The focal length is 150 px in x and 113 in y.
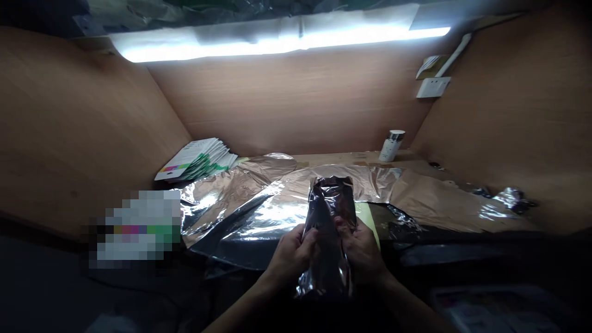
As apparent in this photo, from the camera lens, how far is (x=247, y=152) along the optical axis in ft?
2.797

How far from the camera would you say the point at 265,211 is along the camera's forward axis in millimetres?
470

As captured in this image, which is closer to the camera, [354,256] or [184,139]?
[354,256]

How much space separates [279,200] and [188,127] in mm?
717

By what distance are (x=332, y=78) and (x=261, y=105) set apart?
0.327 metres

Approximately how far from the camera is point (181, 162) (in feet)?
1.907

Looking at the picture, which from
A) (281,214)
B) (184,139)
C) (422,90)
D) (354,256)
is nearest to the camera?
(354,256)

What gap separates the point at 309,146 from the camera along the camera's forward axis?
79.6 centimetres

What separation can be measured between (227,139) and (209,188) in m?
0.403

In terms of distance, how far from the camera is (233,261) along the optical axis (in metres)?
0.354

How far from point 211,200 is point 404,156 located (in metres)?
0.910

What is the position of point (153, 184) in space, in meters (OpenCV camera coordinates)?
(-0.569, 0.098, 0.566)

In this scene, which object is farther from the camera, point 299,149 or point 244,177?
point 299,149

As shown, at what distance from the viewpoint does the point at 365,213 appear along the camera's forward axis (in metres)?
0.440

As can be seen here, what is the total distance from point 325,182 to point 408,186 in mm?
375

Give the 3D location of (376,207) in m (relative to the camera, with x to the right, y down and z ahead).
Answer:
(0.241, 0.177, 0.456)

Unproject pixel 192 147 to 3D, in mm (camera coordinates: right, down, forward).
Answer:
(-496, -113, 676)

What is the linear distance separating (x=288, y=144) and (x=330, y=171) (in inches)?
12.12

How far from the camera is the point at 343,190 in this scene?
0.332 meters

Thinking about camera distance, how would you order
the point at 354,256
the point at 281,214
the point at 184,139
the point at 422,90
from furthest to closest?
the point at 184,139 > the point at 422,90 > the point at 281,214 > the point at 354,256

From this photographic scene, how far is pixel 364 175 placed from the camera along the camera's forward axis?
60.5 cm

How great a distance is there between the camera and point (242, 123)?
0.731 meters

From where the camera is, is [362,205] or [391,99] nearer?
[362,205]
